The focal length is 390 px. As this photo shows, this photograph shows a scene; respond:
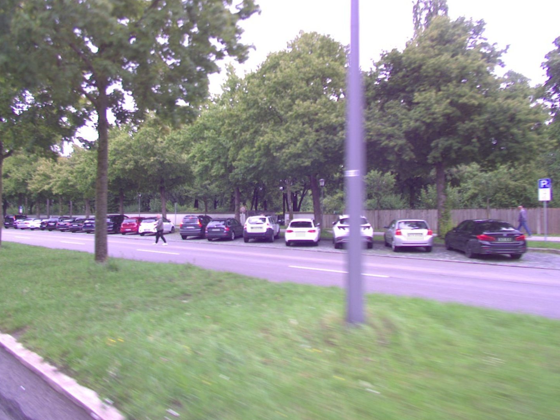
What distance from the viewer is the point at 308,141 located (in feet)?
69.8

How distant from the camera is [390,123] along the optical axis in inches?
784

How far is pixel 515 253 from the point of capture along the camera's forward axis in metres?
14.4

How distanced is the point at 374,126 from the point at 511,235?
7.55 m

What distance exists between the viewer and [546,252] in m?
16.7

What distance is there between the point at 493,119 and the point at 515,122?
4024 mm

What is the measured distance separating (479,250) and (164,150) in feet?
88.4

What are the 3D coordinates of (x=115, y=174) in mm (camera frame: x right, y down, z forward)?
(-16682, -3497, 39169)

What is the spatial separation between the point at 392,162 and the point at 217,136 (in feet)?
52.1

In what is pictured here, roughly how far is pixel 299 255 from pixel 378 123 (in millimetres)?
8016

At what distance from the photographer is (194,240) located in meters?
27.5

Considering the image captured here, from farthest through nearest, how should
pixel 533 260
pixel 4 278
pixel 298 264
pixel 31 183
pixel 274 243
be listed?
pixel 31 183, pixel 274 243, pixel 533 260, pixel 298 264, pixel 4 278

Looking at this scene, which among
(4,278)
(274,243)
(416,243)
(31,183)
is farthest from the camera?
(31,183)

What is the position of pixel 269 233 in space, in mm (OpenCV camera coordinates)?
(-622, 1377, 23105)

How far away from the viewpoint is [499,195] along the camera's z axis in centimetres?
2910

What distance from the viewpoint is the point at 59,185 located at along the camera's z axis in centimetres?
4522

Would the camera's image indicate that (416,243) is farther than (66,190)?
No

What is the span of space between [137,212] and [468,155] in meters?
53.5

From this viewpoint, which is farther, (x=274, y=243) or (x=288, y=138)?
(x=274, y=243)

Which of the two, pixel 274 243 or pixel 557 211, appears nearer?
pixel 274 243

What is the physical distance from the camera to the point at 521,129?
17219mm

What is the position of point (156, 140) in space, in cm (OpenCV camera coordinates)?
(-1068, -583, 3355)

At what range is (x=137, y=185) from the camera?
40828 millimetres
